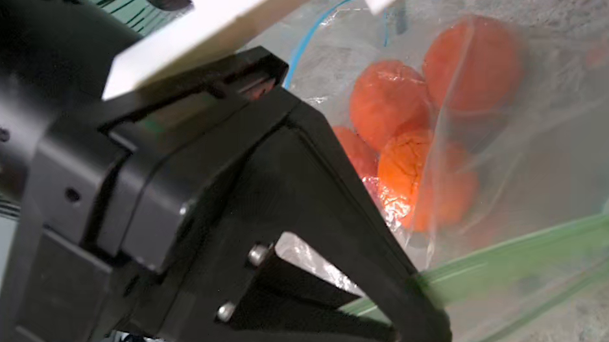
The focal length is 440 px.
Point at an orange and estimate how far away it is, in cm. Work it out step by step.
Pixel: (392, 107)
Opposite edges: (351, 118), (425, 84)
Size in the image = √((425 - 351)² + (118 - 84)²) = 81 px
True size ≈ 6.2 cm
Depth = focal length × true size / size in the image = 440 × 6.2 / 81 = 33.7 cm
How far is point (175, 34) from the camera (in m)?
0.097
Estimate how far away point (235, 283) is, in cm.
11.9
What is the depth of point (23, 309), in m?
0.093
